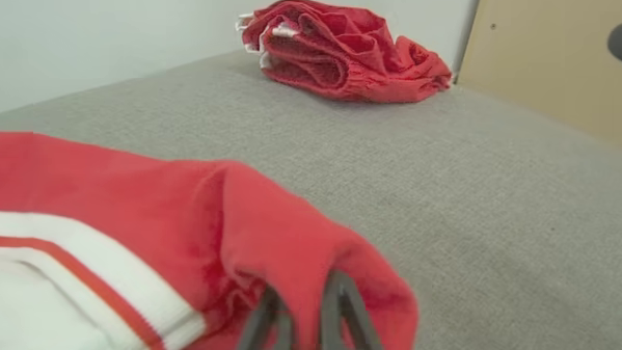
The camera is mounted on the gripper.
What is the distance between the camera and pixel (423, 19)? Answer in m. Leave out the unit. 1.141
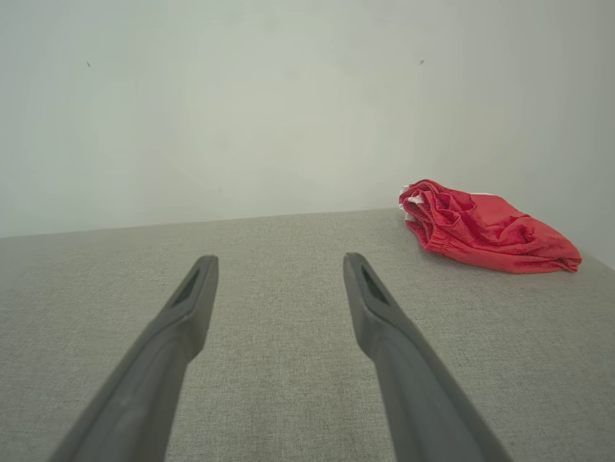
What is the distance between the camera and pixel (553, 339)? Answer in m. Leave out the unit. 0.246
